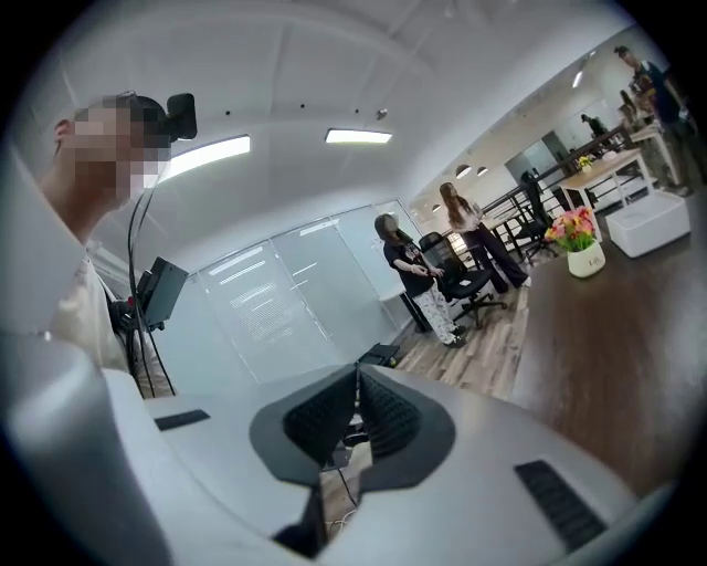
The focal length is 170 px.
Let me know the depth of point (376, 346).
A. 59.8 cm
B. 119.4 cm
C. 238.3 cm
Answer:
C
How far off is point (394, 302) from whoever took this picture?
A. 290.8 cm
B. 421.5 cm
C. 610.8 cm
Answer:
A
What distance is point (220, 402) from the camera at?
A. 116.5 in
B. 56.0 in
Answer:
B
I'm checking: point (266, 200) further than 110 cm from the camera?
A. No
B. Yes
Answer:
B
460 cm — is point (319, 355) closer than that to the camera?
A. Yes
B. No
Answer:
A
